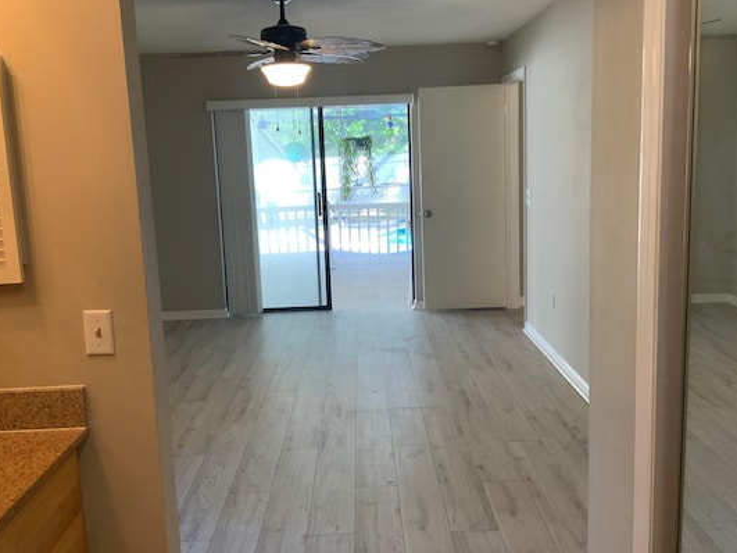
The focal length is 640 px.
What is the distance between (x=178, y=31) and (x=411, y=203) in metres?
2.56

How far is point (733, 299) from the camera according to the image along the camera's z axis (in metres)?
1.53

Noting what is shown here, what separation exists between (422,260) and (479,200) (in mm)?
770

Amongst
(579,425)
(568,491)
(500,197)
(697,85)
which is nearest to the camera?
(697,85)

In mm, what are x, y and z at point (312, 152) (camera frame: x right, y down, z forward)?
(-527, -1180, 6057)

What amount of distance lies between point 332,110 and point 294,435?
3732 mm

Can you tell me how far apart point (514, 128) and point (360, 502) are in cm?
391

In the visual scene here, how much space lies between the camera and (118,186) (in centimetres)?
146

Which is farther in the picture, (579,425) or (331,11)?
(331,11)

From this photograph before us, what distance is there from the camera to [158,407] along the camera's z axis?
5.21 feet

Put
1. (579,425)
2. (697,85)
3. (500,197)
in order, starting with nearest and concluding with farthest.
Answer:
(697,85) → (579,425) → (500,197)

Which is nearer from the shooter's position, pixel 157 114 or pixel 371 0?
pixel 371 0

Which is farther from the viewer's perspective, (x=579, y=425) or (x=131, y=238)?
(x=579, y=425)

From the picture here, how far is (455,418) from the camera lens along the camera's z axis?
3.64 metres

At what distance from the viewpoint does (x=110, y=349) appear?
60.0 inches

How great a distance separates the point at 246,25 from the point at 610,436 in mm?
3877

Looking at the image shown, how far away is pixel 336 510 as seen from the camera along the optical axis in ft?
9.02

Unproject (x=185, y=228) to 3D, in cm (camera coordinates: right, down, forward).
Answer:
(-173, -45, 604)

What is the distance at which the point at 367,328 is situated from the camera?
5.55 metres

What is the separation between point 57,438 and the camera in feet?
4.97

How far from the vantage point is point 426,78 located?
228 inches

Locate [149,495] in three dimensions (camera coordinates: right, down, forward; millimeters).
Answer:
(-545, 543, 1603)

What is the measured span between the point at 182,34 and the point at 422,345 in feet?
9.82
